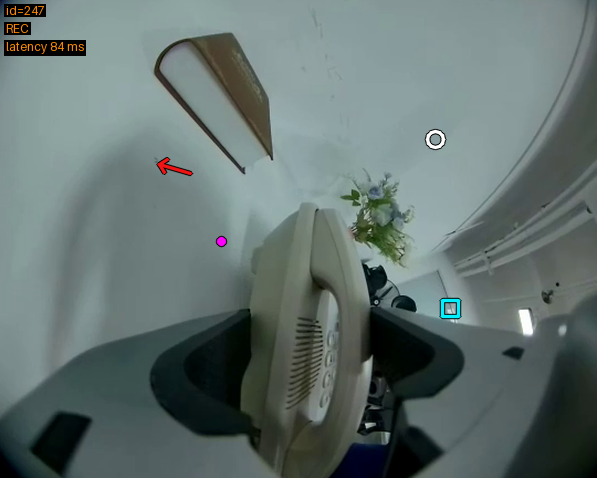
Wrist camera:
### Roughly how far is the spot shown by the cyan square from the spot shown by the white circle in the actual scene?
About 3.150 meters.

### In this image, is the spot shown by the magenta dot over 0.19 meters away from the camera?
No.

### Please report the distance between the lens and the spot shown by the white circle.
About 0.408 meters.

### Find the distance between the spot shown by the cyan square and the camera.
About 2.138 meters.

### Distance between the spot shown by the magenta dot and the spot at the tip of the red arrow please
About 0.082 meters.

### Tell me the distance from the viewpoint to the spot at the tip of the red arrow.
About 0.096 meters.

